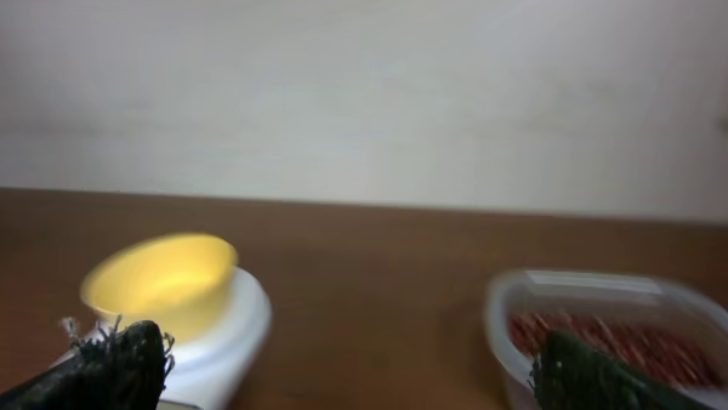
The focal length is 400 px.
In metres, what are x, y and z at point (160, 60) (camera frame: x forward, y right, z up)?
(0.629, -0.332, 0.237)

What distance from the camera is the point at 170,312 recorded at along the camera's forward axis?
0.966 feet

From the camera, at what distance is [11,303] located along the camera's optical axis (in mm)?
442

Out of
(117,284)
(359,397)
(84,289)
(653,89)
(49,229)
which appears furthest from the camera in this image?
(49,229)

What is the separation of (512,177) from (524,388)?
1.272 feet

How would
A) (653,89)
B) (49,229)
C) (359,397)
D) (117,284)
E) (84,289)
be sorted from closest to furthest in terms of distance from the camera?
(359,397), (117,284), (84,289), (653,89), (49,229)

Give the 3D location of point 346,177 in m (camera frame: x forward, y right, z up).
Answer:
(0.646, -0.029, 0.045)

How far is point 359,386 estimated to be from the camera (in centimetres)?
32.3

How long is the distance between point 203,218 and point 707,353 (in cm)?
61.4

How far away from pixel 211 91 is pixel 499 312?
0.56 metres

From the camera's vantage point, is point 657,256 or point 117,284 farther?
point 657,256

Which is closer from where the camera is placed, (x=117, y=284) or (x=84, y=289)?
(x=117, y=284)

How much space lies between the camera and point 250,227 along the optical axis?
0.59 metres

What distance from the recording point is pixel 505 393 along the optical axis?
31.2 cm

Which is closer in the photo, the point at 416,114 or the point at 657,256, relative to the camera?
the point at 657,256

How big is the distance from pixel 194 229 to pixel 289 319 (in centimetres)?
27.9

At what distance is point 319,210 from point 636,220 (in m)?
0.47

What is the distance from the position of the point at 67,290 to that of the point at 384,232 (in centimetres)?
40.3

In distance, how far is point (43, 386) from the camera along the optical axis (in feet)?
0.20

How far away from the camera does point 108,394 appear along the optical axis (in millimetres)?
74

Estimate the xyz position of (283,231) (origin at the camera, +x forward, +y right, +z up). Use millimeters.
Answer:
(580, -119, -39)

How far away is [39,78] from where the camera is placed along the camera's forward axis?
0.69m

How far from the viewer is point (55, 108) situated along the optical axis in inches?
27.92
